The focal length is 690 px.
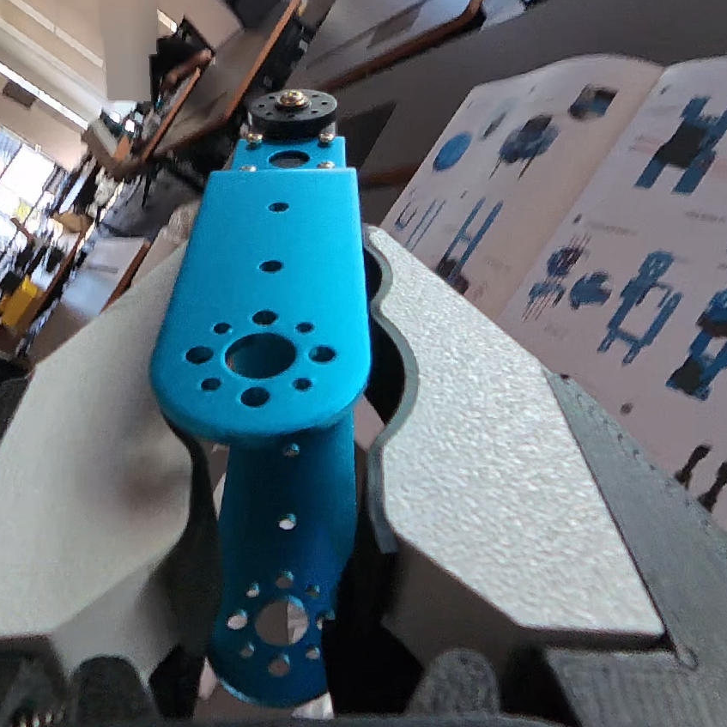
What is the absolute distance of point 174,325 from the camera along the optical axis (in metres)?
0.089

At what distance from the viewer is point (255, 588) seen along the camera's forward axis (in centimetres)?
10.8

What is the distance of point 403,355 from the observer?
10.0 centimetres

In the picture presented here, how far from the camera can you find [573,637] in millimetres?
69

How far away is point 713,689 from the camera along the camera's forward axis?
2.59 inches

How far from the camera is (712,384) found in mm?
301

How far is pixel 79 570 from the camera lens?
69 mm
